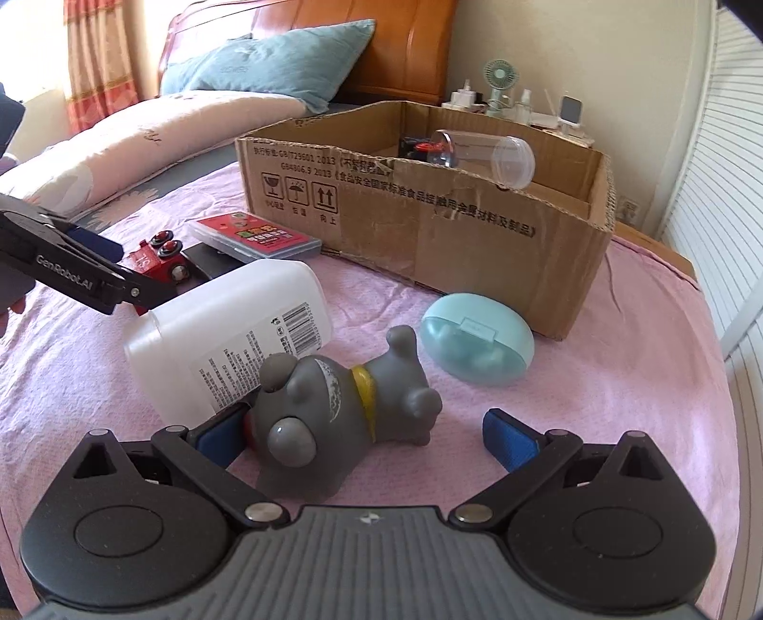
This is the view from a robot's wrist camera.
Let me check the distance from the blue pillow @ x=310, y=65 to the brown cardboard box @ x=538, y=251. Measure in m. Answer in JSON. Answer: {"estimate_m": 1.042}
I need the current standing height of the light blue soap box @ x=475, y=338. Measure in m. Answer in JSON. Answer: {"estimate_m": 0.021}
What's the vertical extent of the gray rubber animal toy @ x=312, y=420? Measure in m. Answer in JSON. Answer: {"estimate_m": 0.050}
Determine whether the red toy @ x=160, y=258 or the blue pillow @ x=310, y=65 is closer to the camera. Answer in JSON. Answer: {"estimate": "red toy"}
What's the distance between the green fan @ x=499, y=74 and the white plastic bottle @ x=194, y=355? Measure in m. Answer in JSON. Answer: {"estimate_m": 1.108}
